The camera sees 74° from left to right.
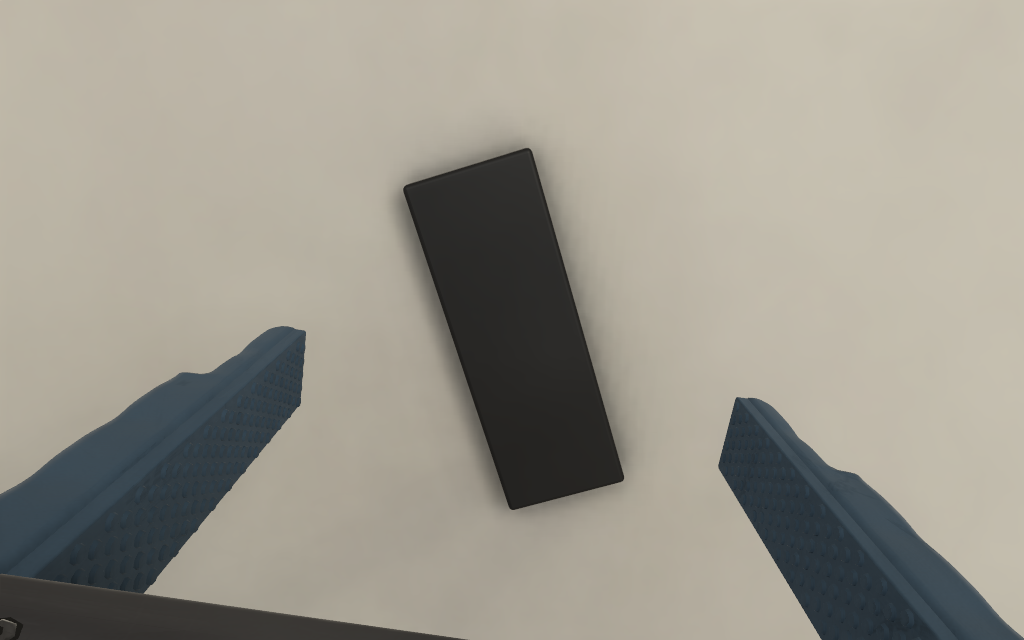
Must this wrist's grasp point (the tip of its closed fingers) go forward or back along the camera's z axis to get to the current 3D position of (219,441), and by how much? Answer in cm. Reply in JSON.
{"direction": "back", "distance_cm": 6.1}

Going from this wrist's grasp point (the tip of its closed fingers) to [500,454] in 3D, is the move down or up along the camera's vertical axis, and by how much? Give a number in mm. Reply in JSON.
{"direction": "down", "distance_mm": 31}

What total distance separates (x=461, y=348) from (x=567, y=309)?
0.044 meters

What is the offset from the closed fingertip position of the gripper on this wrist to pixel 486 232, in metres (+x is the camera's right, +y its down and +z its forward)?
(-0.011, -0.057, 0.049)

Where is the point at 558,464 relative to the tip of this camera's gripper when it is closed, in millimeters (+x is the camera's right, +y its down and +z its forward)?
(18, 35, 73)

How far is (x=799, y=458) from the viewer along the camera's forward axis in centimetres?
16.6

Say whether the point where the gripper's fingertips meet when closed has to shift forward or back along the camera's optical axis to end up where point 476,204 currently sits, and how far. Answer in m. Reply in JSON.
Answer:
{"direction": "forward", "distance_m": 0.046}

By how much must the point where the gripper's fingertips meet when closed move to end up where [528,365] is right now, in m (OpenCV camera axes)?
(0.005, -0.006, 0.062)

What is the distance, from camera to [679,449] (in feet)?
0.953

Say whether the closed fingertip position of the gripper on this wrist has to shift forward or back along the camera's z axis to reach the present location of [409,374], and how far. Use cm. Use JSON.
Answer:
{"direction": "forward", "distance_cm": 7.6}

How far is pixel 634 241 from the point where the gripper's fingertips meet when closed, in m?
0.094

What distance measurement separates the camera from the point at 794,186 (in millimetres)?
262

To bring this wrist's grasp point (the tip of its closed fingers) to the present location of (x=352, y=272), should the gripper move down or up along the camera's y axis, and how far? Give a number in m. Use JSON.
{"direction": "up", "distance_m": 0.043}

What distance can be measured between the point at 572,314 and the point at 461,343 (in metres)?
0.045

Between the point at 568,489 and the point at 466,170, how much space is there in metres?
0.135

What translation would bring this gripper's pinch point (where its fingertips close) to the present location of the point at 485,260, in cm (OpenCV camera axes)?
(-1.2, -4.7, 5.2)

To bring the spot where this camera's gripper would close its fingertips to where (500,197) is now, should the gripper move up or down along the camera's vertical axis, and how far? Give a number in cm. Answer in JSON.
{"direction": "up", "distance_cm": 6.9}

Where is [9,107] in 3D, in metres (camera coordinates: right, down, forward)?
(-0.190, -0.080, 0.258)

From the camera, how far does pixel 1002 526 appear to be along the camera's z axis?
0.298 metres

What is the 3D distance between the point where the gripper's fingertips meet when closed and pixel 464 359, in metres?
0.066
